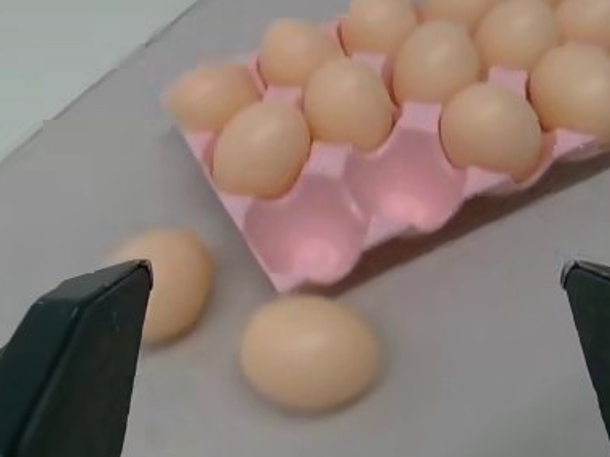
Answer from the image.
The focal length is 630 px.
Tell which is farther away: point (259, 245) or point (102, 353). Point (259, 245), I'd say.
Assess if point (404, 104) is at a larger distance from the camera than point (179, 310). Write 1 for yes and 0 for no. 1
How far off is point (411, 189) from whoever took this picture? Somewhere near 269mm.
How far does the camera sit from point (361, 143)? 269mm from the camera.
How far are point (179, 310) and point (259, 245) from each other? roughly 41mm
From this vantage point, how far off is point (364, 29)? That's 307mm.
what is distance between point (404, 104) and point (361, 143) About 27mm.
